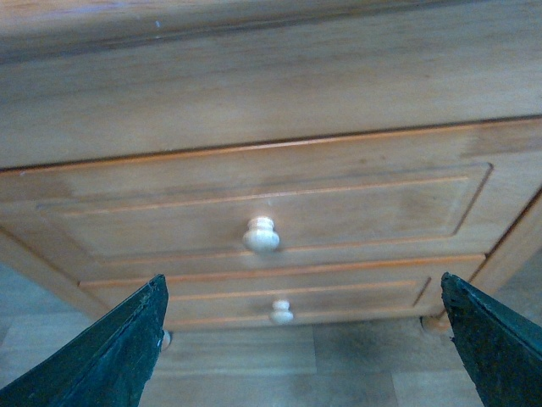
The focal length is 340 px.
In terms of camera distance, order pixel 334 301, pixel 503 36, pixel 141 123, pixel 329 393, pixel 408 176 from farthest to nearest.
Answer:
pixel 329 393 → pixel 334 301 → pixel 408 176 → pixel 141 123 → pixel 503 36

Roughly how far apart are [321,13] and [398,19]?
0.031 m

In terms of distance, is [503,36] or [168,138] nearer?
[503,36]

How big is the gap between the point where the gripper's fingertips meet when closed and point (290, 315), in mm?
264

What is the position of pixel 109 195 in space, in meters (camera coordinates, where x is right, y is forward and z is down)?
(-0.101, 0.209, -0.008)

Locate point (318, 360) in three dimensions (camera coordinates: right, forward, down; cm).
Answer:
(6.7, 48.6, 22.2)

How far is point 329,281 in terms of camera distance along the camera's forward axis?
31.2cm

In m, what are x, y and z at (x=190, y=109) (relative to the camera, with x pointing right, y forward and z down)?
(-0.038, 0.159, -0.046)

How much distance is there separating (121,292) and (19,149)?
0.600 feet

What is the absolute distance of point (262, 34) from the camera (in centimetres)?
13.1

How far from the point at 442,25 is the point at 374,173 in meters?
0.085

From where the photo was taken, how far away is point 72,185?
0.658 feet

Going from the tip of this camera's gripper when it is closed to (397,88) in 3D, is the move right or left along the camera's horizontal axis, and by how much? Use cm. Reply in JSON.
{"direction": "right", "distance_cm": 4.9}

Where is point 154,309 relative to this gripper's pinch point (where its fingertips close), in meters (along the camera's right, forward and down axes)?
(-0.039, -0.011, 0.004)

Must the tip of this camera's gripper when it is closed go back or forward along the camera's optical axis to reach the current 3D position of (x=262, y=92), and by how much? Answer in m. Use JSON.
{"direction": "forward", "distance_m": 0.052}

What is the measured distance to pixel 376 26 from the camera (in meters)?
0.129

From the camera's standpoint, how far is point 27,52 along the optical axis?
12.6 centimetres

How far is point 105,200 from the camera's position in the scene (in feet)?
0.697

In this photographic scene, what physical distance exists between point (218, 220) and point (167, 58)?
0.382 feet

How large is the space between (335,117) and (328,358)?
418 millimetres

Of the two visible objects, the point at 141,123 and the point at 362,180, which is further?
the point at 362,180

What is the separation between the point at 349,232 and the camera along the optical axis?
24.7 cm

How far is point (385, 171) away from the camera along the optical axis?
198mm

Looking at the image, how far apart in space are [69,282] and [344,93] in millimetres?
289

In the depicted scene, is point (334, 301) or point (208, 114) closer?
point (208, 114)

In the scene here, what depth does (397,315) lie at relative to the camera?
39.8cm

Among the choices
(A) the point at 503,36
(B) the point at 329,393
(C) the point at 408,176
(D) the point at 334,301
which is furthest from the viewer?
(B) the point at 329,393
